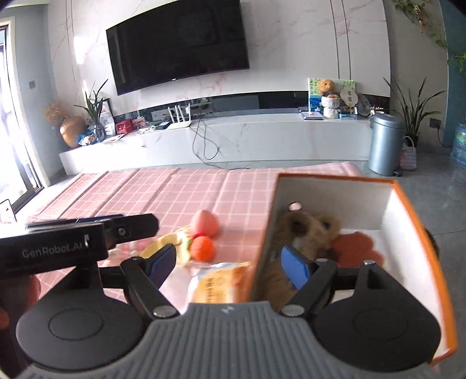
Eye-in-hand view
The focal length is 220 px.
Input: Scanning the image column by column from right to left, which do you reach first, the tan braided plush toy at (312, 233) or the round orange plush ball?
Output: The tan braided plush toy
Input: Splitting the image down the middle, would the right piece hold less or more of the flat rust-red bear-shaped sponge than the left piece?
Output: More
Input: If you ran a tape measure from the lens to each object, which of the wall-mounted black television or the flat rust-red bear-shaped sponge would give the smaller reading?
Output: The flat rust-red bear-shaped sponge
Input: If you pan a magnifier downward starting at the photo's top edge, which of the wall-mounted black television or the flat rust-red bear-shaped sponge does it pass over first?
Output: The wall-mounted black television
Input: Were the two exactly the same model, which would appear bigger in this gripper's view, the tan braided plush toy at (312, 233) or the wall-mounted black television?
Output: The tan braided plush toy
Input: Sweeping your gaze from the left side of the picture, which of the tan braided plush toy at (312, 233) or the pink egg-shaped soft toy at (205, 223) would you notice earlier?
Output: The pink egg-shaped soft toy
